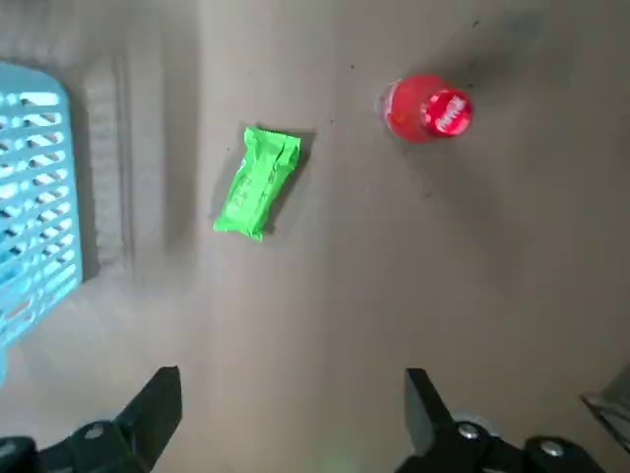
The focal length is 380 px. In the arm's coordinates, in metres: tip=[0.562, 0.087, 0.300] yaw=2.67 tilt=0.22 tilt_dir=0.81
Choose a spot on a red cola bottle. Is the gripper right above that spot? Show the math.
Red cola bottle: pixel (428, 109)
Going straight down, the gripper lands at: (325, 204)
Error right in the image ~ 0.068 m
Error up in the image ~ 0.101 m
Image right, in the arm's axes = (cos(yaw), sin(yaw)) = (cos(2.67), sin(2.67)) = (-0.891, 0.454)
Image up, in the arm's axes = (-sin(yaw), cos(yaw)) = (-0.454, -0.891)
Move = error right * image right + error up * image up = 0.068 * (-0.891, 0.454) + 0.101 * (-0.454, -0.891) = (-0.106, -0.059) m
New position = tip + move = (0.562, 0.087) + (-0.106, -0.059) = (0.456, 0.028) m
Distance to move = sqrt((-0.106)**2 + (-0.059)**2) = 0.121 m
Lined up (within 0.02 m)? 0.121 >= 0.02, so no
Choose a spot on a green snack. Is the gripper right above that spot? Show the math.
Green snack: pixel (257, 181)
Going straight down, the gripper lands at: (325, 204)
Error right in the image ~ -0.069 m
Error up in the image ~ 0.031 m
Image right, in the arm's axes = (cos(yaw), sin(yaw)) = (cos(2.67), sin(2.67)) = (-0.891, 0.454)
Image up, in the arm's axes = (-sin(yaw), cos(yaw)) = (-0.454, -0.891)
Move = error right * image right + error up * image up = -0.069 * (-0.891, 0.454) + 0.031 * (-0.454, -0.891) = (0.047, -0.059) m
New position = tip + move = (0.562, 0.087) + (0.047, -0.059) = (0.609, 0.028) m
Distance to move = sqrt(0.047**2 + (-0.059)**2) = 0.075 m
Lined up (within 0.02 m)? 0.075 >= 0.02, so no
